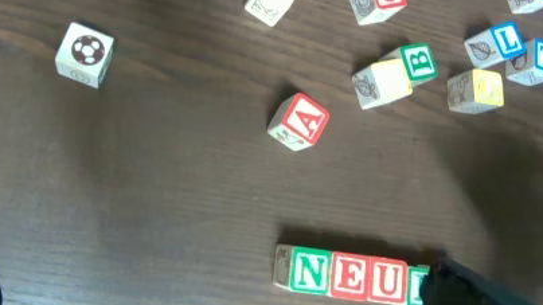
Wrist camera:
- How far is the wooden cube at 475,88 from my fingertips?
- About 354 millimetres.
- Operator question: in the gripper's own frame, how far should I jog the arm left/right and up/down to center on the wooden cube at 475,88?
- 223 millimetres right, 55 millimetres down.
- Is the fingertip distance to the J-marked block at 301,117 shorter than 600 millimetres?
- Yes.
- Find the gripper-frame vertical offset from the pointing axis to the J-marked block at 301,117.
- 59 millimetres down.
